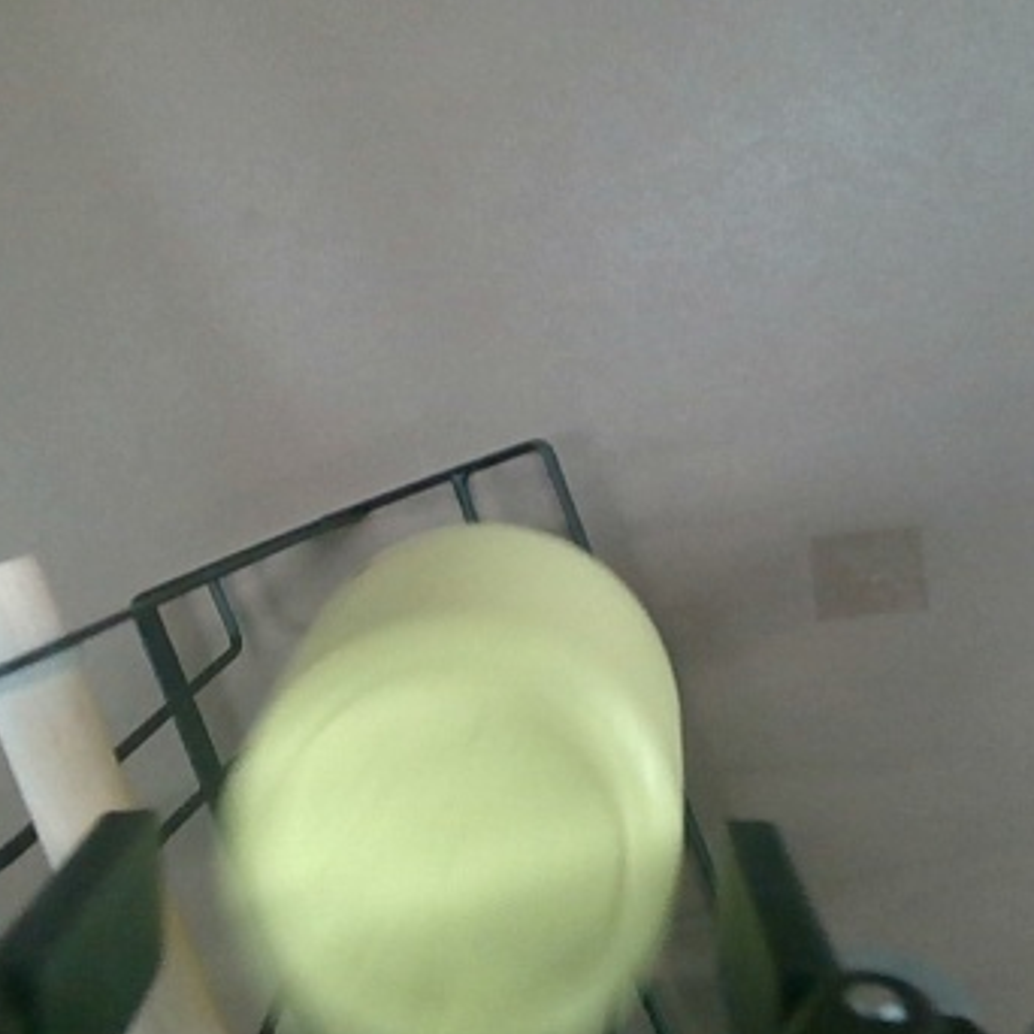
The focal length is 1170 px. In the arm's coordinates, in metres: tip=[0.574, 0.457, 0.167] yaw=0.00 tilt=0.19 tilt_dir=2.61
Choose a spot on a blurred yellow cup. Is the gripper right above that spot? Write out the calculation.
Blurred yellow cup: pixel (451, 811)
Going straight down, the gripper lands at: (447, 862)
Error right in the image ≈ 0.001 m
Error up in the image ≈ 0.009 m
Image right, in the arm's axes = (cos(yaw), sin(yaw)) = (cos(0.00), sin(0.00)) = (1.000, 0.000)
Image up, in the arm's axes = (-sin(yaw), cos(yaw)) = (0.000, 1.000)
Move = error right × image right + error up × image up = 0.001 × (1.000, 0.000) + 0.009 × (0.000, 1.000) = (0.001, 0.009) m
Goal = tip + move = (0.574, 0.457) + (0.001, 0.009) = (0.575, 0.466) m
Distance to move = √(0.001² + 0.009²) = 0.009 m
Lined up (within 0.02 m)? 0.009 < 0.02, so yes
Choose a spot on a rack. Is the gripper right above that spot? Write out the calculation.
Rack: pixel (364, 530)
Going straight down, the gripper lands at: (447, 862)
Error right in the image ≈ -0.062 m
Error up in the image ≈ 0.029 m
Image right, in the arm's axes = (cos(yaw), sin(yaw)) = (cos(0.00), sin(0.00)) = (1.000, 0.000)
Image up, in the arm's axes = (-sin(yaw), cos(yaw)) = (0.000, 1.000)
Move = error right × image right + error up × image up = -0.062 × (1.000, 0.000) + 0.029 × (0.000, 1.000) = (-0.062, 0.029) m
Goal = tip + move = (0.574, 0.457) + (-0.062, 0.029) = (0.512, 0.486) m
Distance to move = √((-0.062)² + 0.029²) = 0.068 m
Lined up (within 0.02 m)? 0.068 ≥ 0.02, so no
